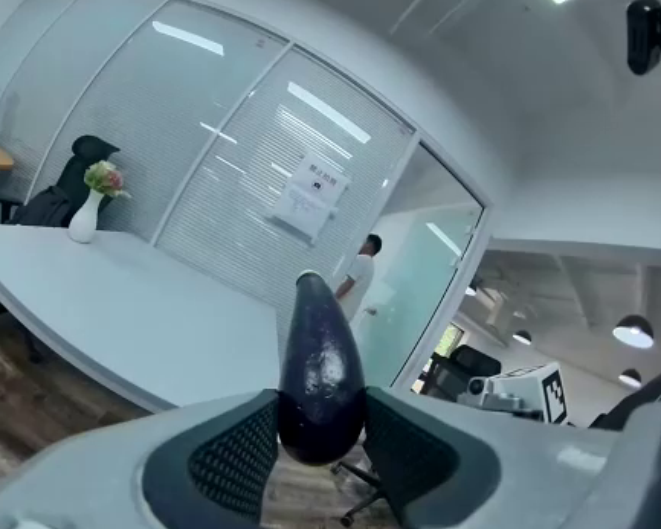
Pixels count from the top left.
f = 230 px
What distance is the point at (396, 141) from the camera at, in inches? Roughly 64.1 inches.
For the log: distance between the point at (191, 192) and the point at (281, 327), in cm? approx 102.6 centimetres
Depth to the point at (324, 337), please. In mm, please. Estimated at 111 millimetres.
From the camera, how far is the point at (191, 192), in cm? The camera is 125.4 centimetres from the point at (191, 192).
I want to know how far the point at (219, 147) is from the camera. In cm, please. About 128.0 centimetres from the camera.
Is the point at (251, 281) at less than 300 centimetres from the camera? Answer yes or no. Yes
